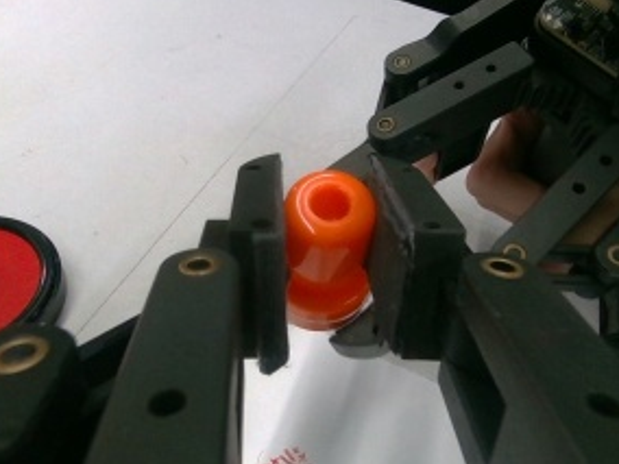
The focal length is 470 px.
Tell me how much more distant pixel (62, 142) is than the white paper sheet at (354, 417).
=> 6.6 centimeters
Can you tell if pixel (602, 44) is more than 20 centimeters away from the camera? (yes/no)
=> no
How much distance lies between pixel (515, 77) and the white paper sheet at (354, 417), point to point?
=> 12.5 centimeters
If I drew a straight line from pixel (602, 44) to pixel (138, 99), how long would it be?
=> 23.3 centimeters
